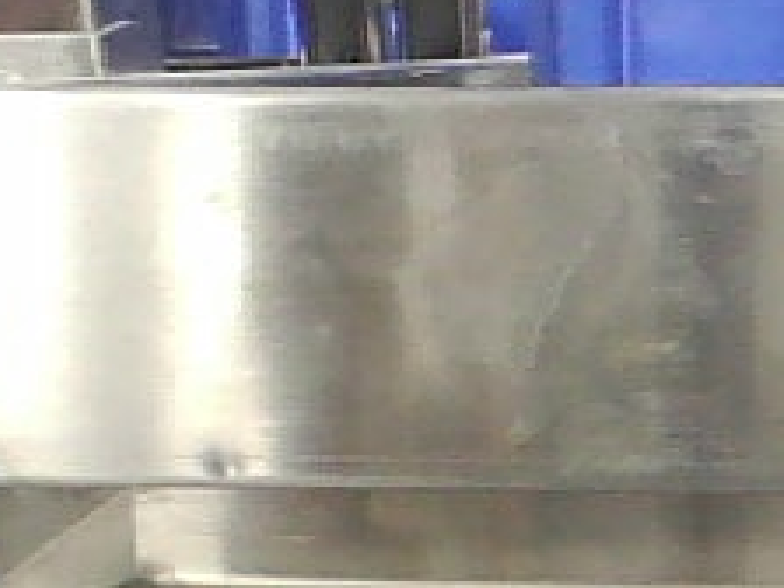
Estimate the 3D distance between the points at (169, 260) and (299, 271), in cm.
2.3
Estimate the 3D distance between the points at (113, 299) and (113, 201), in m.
0.017
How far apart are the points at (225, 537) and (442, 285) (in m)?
0.079
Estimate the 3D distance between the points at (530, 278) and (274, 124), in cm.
5.0
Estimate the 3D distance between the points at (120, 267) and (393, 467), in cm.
5.8
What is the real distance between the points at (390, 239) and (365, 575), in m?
0.076
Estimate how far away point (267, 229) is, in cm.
29.6
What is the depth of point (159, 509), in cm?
34.2
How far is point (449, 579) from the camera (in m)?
0.343
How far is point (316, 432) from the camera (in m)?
0.303
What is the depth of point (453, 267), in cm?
29.7
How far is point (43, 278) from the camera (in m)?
0.300
